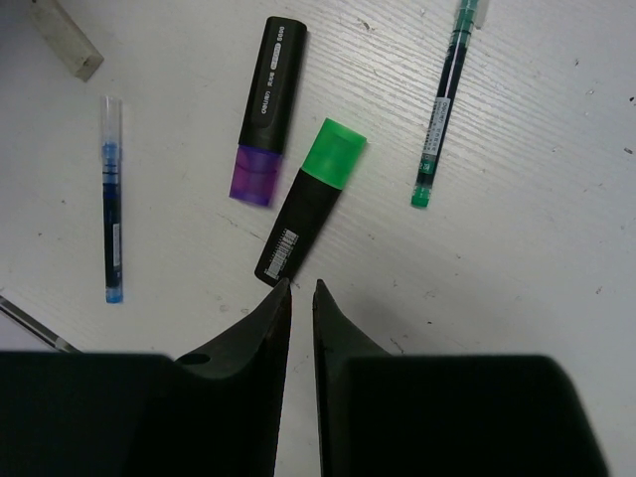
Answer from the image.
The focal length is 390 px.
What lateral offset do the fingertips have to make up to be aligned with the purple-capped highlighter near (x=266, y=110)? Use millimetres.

left by 24

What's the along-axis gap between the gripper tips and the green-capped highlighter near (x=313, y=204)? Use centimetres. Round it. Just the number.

8

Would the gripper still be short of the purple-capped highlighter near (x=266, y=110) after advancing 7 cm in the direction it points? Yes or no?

Yes.

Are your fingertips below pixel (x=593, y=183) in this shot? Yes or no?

Yes.

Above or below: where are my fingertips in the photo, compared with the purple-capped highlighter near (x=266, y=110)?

Below.

